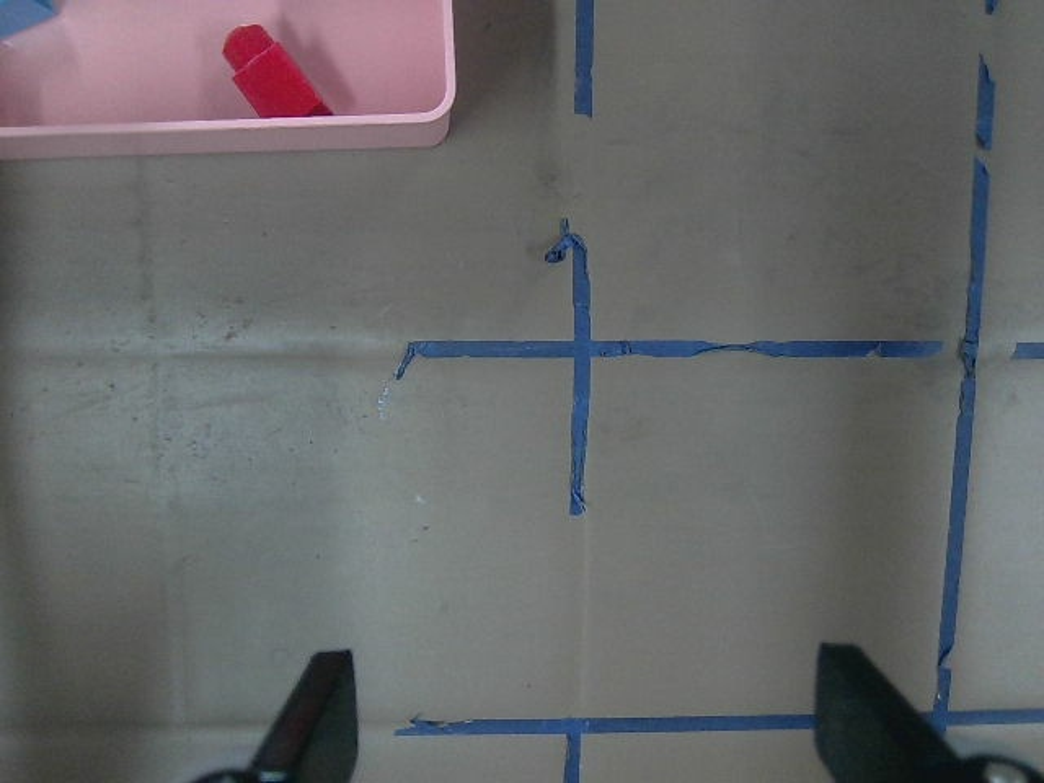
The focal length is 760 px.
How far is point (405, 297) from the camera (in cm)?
44.7
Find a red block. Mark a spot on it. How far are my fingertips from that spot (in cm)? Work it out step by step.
Where the fingertips would meet: at (581, 664), depth ≈ 16.0 cm
Red block: at (269, 77), depth ≈ 39.7 cm
Ahead = object depth − fingertip depth = 39.7 − 16.0 = 23.7 cm
Right of the fingertips ≈ -14.6 cm
Down from the fingertips ≈ -22.2 cm
Straight-line distance = √(ahead² + right² + down²) = √(23.7² + (-14.6)² + (-22.2)²) = 35.6 cm
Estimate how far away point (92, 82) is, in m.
0.424
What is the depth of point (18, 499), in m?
0.453
